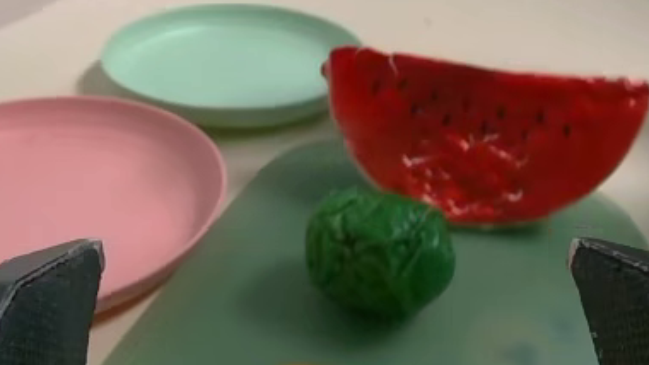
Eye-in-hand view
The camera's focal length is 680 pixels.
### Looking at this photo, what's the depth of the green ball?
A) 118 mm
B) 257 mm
B

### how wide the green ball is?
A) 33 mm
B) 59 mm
B

